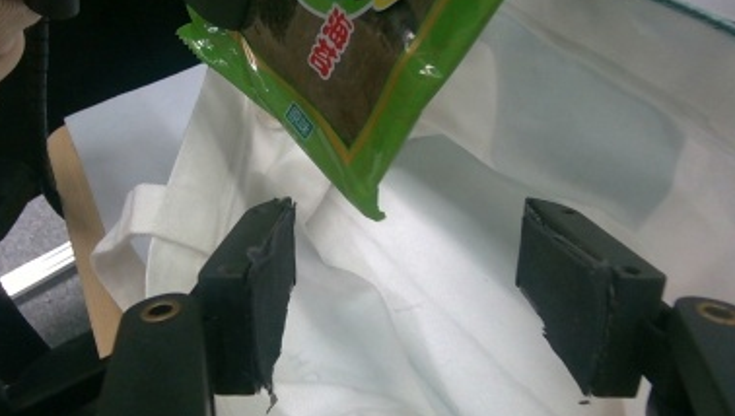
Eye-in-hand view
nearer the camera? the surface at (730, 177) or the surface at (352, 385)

The surface at (730, 177).

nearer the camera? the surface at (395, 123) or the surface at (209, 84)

The surface at (395, 123).

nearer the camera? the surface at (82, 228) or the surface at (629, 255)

The surface at (629, 255).

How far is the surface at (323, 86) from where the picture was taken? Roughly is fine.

Roughly 5 inches.

